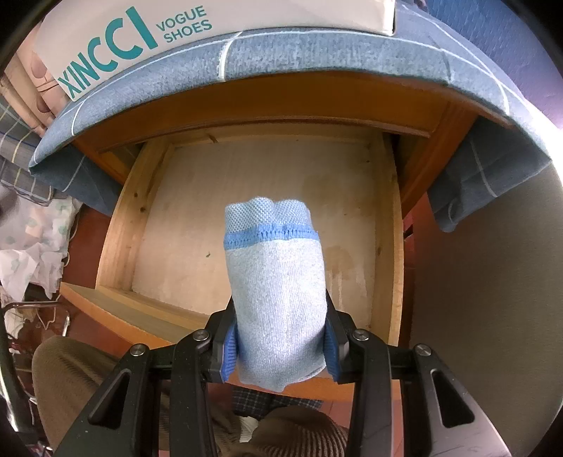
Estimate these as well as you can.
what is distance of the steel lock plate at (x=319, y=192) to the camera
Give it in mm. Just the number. Not in the image.
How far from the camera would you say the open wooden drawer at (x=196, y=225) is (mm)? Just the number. 305
